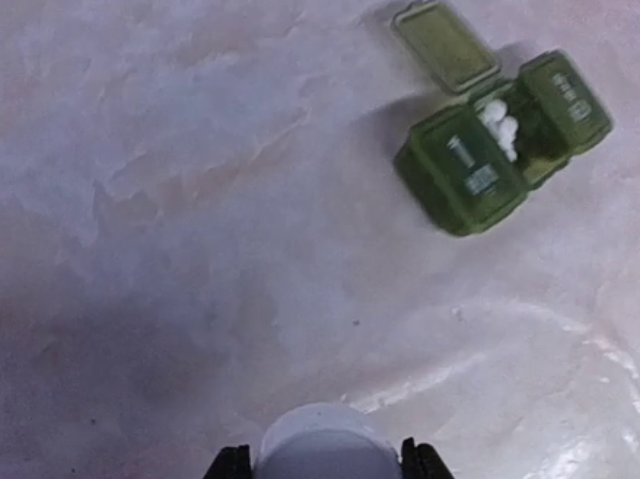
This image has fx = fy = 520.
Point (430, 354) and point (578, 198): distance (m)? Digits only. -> 0.094
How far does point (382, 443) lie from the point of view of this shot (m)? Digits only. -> 0.089
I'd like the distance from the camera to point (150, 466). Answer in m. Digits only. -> 0.144
